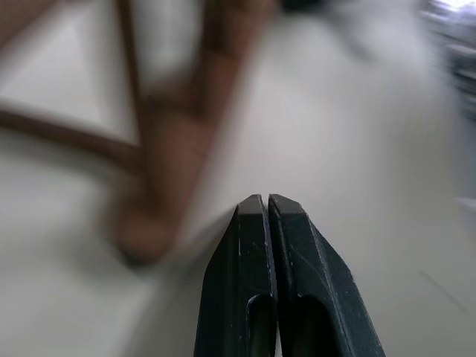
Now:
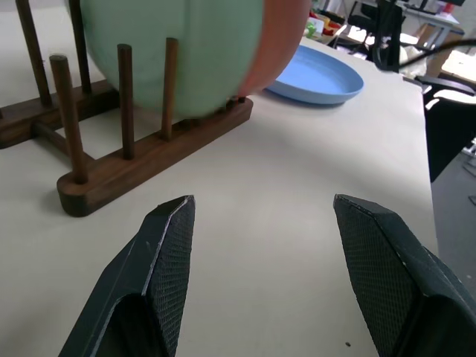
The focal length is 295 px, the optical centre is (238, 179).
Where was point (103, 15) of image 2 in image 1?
out of view
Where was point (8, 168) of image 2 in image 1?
out of view
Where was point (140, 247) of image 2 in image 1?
on the gripper
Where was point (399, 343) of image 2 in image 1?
on the gripper
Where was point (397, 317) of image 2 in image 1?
on the gripper
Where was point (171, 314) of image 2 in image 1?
on the gripper
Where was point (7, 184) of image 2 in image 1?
out of view
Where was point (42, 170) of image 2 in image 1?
out of view
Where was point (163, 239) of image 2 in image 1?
on the gripper
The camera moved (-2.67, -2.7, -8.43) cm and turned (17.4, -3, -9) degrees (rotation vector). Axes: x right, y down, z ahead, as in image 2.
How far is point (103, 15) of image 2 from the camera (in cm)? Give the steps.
Same point in image 1: out of view, so can't triangulate
Depth ≈ 21.5 cm
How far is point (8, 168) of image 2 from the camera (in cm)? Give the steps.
Same point in image 1: out of view, so can't triangulate
Depth ≈ 20.0 cm
